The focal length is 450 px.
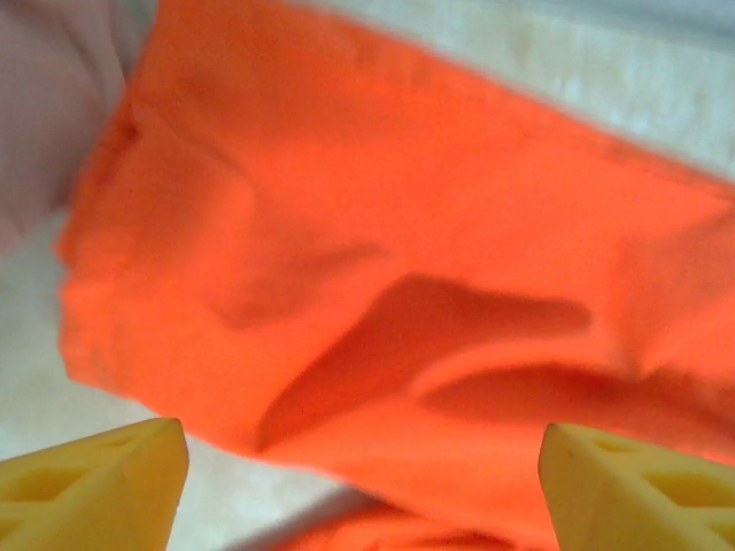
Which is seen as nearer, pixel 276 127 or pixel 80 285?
pixel 80 285

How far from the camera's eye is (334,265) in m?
0.243

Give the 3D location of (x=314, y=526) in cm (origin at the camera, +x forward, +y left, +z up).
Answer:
(22.8, 2.3, -12.6)

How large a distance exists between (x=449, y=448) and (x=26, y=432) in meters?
0.194

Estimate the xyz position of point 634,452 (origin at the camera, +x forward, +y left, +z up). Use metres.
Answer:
(0.076, -0.047, -0.030)

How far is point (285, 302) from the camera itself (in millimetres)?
229

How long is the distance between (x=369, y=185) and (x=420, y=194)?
32mm

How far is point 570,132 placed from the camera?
29.8 cm

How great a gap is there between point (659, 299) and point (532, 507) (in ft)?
0.501

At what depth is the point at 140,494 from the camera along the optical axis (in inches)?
3.03

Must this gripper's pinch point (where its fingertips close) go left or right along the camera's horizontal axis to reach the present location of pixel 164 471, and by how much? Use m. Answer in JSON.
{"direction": "left", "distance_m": 0.038}

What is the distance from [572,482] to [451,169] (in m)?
0.213

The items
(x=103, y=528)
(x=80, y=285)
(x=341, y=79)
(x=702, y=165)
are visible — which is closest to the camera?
(x=103, y=528)

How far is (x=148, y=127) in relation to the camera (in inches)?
8.78

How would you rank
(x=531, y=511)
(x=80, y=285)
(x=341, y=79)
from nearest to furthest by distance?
(x=80, y=285), (x=531, y=511), (x=341, y=79)

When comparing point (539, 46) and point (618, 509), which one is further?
point (539, 46)

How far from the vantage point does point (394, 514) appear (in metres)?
0.228

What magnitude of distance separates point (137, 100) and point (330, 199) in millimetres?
108

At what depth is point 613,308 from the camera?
28.3 centimetres

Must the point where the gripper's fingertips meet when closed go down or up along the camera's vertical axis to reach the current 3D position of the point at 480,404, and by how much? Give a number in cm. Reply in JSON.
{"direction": "down", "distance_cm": 2.9}

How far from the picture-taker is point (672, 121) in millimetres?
323

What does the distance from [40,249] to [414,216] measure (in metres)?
0.189

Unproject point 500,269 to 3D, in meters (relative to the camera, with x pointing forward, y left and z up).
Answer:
(0.272, -0.084, 0.006)

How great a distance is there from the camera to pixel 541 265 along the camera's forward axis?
28.0 centimetres

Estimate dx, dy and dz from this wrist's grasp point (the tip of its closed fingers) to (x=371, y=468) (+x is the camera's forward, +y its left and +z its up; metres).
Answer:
(0.115, -0.005, -0.054)

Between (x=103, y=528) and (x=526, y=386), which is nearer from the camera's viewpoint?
(x=103, y=528)

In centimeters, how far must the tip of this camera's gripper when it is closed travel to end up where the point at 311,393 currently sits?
12.8
